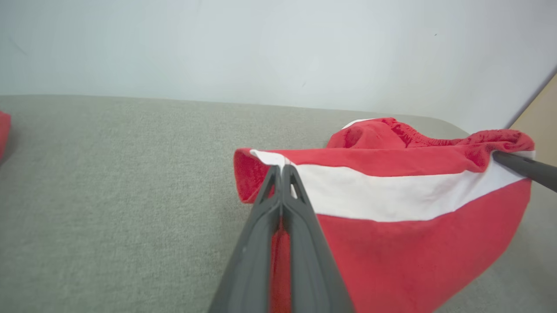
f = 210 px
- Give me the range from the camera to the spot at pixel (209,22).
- 41.6 cm.
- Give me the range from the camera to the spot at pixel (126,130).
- 23.2 cm.
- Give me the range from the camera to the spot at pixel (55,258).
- 12.1 cm.
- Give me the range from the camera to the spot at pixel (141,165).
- 19.2 cm.
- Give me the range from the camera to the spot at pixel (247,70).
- 49.6 cm.
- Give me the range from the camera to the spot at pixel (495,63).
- 72.8 cm.
